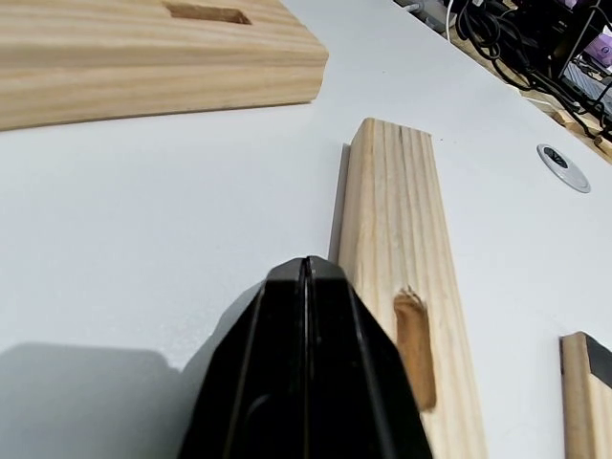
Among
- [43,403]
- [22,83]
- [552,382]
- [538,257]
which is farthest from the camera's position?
[538,257]

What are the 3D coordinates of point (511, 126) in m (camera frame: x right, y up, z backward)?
(0.182, 0.106, -0.257)

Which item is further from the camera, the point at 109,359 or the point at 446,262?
the point at 446,262

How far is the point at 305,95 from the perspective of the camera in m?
0.159

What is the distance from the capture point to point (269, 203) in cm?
11.9

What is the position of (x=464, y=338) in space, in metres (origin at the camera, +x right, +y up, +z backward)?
(0.051, -0.030, -0.094)

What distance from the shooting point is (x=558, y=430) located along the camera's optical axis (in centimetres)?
10.9

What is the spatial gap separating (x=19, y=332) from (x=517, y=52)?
61.6 centimetres

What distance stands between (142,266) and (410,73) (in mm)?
252

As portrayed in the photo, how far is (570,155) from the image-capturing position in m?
0.275

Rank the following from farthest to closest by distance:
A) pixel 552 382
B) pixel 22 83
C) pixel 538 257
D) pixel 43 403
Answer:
pixel 538 257
pixel 552 382
pixel 22 83
pixel 43 403

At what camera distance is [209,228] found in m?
0.103

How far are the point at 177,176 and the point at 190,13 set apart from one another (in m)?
0.073

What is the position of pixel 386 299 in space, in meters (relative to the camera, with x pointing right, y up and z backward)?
(0.026, -0.017, -0.094)

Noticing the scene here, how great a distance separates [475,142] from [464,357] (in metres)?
0.184

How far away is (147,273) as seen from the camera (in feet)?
0.284

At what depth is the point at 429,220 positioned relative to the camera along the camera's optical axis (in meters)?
0.120

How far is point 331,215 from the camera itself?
12.7cm

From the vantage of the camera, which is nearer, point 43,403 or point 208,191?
point 43,403

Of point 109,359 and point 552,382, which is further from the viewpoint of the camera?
point 552,382

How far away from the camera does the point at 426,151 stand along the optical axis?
147 mm

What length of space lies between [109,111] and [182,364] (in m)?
0.098

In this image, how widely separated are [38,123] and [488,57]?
0.469 meters
